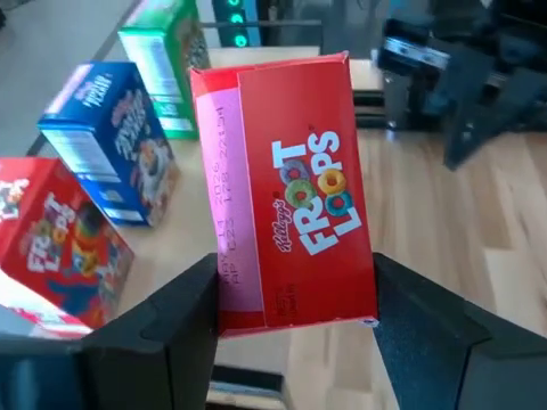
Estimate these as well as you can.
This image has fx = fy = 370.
Distance between pixel <292, 292> and pixel <365, 31> please
[inches] Tell me briefly. Answer: Straight line: 88 in.
Distance between pixel <268, 71> and pixel <415, 372> please
[inches] Tell me briefly. Answer: Straight line: 3 in.
Distance between pixel <519, 34> and pixel <227, 78> please
[inches] Tell me briefly. Answer: Straight line: 10 in.
